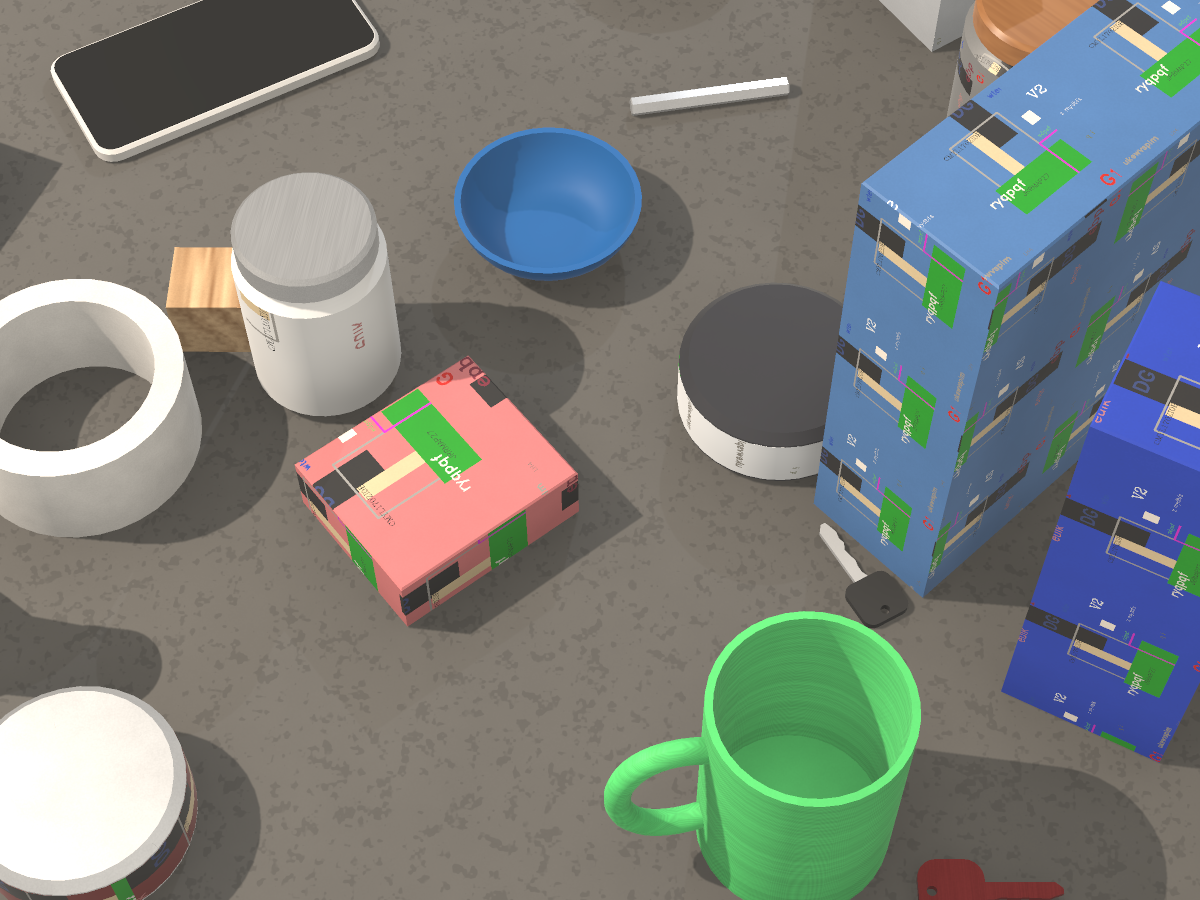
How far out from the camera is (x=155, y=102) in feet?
3.373

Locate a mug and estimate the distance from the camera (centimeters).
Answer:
(794, 739), 85.1 centimeters

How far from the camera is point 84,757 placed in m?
0.814

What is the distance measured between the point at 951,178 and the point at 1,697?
16.86 inches

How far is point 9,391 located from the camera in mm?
936

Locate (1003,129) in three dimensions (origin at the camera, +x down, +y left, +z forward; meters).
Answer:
(-0.111, -0.140, 0.749)

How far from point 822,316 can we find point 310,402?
8.75 inches

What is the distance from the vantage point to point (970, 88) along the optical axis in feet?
3.118

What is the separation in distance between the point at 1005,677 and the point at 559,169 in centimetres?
31.6

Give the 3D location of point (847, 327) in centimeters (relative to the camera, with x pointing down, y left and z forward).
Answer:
(-4.6, -9.2, 80.3)

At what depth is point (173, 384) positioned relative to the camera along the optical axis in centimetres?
89.1

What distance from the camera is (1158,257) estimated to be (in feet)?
2.683

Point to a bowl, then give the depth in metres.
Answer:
(548,203), 0.999 metres

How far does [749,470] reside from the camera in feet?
2.993

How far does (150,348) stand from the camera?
911 mm

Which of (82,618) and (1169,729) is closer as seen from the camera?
(1169,729)

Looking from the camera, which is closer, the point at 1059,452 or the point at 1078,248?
the point at 1078,248

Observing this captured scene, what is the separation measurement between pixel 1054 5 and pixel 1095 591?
0.929 ft
